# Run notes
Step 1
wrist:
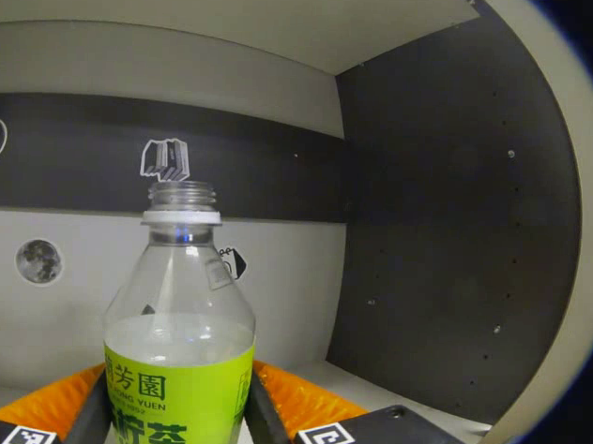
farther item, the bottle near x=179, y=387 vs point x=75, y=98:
point x=75, y=98
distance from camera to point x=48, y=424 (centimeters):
5.0
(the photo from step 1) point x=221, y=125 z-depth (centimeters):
26.8
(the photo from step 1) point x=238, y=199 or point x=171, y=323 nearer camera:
point x=171, y=323
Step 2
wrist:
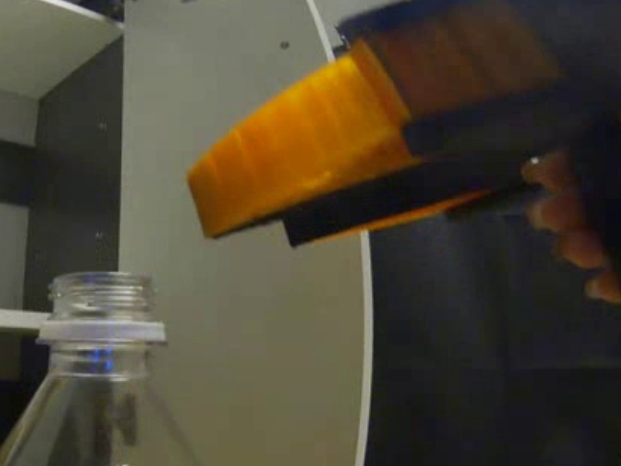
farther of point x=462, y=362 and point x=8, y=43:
point x=462, y=362
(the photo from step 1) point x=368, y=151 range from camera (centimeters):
35.5
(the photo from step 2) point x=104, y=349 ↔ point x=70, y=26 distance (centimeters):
64.1
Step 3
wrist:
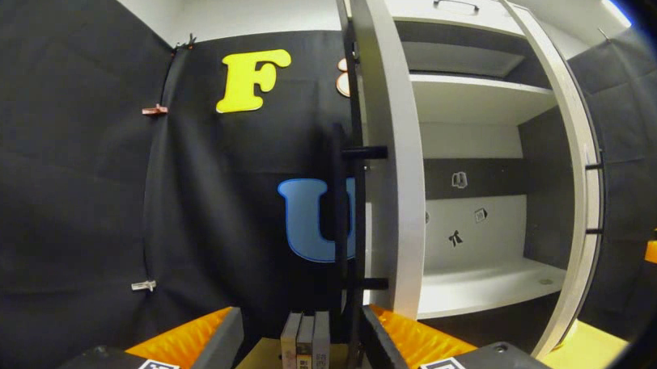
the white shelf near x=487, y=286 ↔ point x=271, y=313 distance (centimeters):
75.0
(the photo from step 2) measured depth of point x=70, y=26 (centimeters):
56.1
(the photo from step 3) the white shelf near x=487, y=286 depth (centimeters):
44.3
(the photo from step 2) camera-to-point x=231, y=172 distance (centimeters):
15.2
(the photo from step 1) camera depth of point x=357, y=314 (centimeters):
35.0
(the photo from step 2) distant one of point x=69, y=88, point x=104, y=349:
point x=69, y=88
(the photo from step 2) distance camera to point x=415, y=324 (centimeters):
114.7
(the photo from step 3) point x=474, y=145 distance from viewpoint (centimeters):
64.9
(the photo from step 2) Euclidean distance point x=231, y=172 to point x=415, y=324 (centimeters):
106.4
